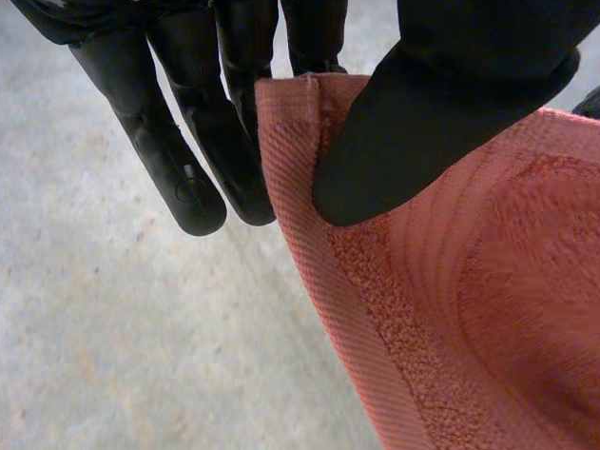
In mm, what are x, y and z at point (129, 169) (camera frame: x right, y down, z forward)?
(-377, -122, 827)

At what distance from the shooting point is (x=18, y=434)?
1.985ft

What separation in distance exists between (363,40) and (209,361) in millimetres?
962

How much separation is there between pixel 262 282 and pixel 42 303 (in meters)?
0.41

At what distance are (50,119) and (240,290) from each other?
596 millimetres

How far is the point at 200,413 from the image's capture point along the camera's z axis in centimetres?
64.8

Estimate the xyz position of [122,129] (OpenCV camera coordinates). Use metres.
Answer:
(-0.413, -0.221, 0.866)

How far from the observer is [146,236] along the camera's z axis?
77.0 centimetres

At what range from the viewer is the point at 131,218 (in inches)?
30.78

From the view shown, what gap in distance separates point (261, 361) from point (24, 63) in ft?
2.97

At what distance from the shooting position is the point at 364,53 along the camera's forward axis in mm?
1074

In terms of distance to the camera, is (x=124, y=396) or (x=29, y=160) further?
(x=29, y=160)

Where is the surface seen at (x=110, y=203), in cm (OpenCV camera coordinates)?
(-40.2, -4.6, 79.0)

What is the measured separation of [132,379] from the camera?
658 mm

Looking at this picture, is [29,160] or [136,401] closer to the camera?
[136,401]

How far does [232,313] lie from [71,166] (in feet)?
1.59

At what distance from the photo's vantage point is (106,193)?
797 millimetres

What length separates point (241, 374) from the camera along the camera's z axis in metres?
0.68

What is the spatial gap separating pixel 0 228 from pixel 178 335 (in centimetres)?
42.1

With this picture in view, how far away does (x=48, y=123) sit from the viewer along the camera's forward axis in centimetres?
84.8
